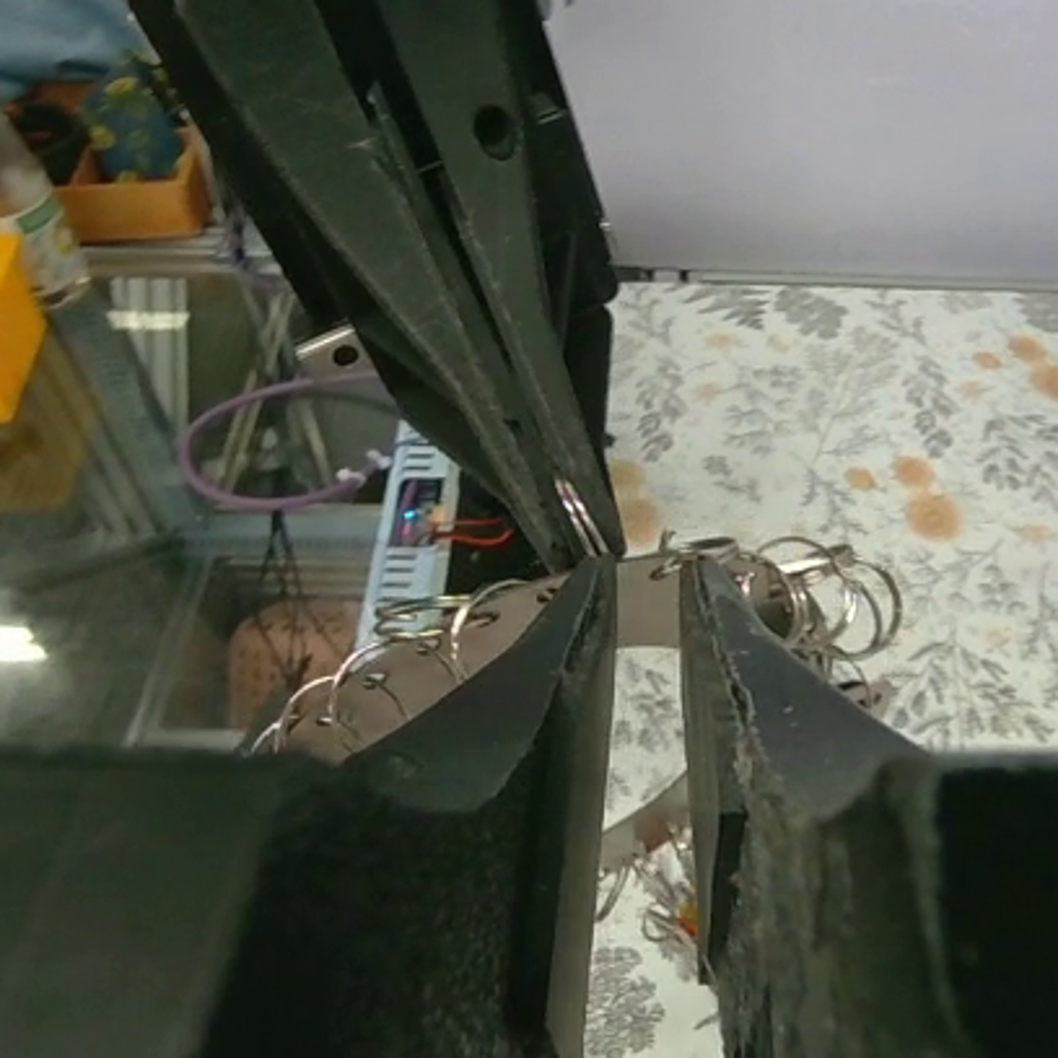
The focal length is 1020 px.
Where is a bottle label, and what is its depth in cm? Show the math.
Position in the image: (55, 260)
Edge pixels: (12, 216), (49, 296)
Span in the image = sqrt((49 - 12)**2 + (296 - 216)**2) = 88 px
Actual span ~ 6.4 cm
Distance from the camera = focal length * actual span / span in the image = 1020 * 6.4 / 88 = 74.2 cm
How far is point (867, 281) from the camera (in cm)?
85.5
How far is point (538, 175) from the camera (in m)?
0.216
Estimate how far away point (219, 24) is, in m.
0.168
